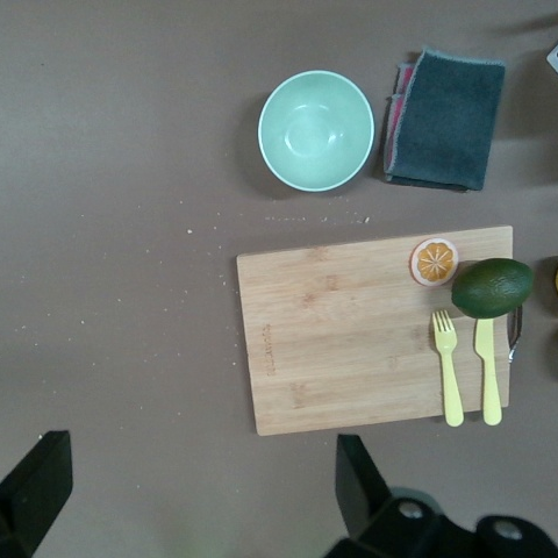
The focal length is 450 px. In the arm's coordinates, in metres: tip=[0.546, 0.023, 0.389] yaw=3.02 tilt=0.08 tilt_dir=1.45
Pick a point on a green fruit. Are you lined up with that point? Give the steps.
Green fruit: at (494, 285)
Where the gripper would land: (225, 268)
Error right in the image ≈ 0.291 m
Error up in the image ≈ -0.012 m
Image right, in the arm's axes = (cos(yaw), sin(yaw)) = (cos(3.02), sin(3.02)) = (-0.993, 0.121)
Image up, in the arm's axes = (-sin(yaw), cos(yaw)) = (-0.121, -0.993)
Move = error right × image right + error up × image up = 0.291 × (-0.993, 0.121) + (-0.012) × (-0.121, -0.993) = (-0.288, 0.047) m
Target = tip + move = (0.546, 0.023) + (-0.288, 0.047) = (0.258, 0.070) m
Length of the move = √((-0.288)² + 0.047²) = 0.292 m
Lined up (within 0.02 m)? 0.292 ≥ 0.02, so no
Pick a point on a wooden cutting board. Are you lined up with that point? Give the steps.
Wooden cutting board: at (336, 316)
Where the gripper would land: (225, 268)
Error right in the image ≈ 0.133 m
Error up in the image ≈ -0.060 m
Image right, in the arm's axes = (cos(yaw), sin(yaw)) = (cos(3.02), sin(3.02)) = (-0.993, 0.121)
Image up, in the arm's axes = (-sin(yaw), cos(yaw)) = (-0.121, -0.993)
Move = error right × image right + error up × image up = 0.133 × (-0.993, 0.121) + (-0.060) × (-0.121, -0.993) = (-0.125, 0.076) m
Target = tip + move = (0.546, 0.023) + (-0.125, 0.076) = (0.421, 0.099) m
Length of the move = √((-0.125)² + 0.076²) = 0.146 m
Lined up (within 0.02 m)? 0.146 ≥ 0.02, so no
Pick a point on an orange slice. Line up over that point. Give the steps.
Orange slice: at (435, 258)
Where the gripper would land: (225, 268)
Error right in the image ≈ 0.248 m
Error up in the image ≈ 0.010 m
Image right, in the arm's axes = (cos(yaw), sin(yaw)) = (cos(3.02), sin(3.02)) = (-0.993, 0.121)
Image up, in the arm's axes = (-sin(yaw), cos(yaw)) = (-0.121, -0.993)
Move = error right × image right + error up × image up = 0.248 × (-0.993, 0.121) + 0.010 × (-0.121, -0.993) = (-0.247, 0.020) m
Target = tip + move = (0.546, 0.023) + (-0.247, 0.020) = (0.299, 0.043) m
Length of the move = √((-0.247)² + 0.020²) = 0.248 m
Lined up already (within 0.02 m)? 0.248 ≥ 0.02, so no
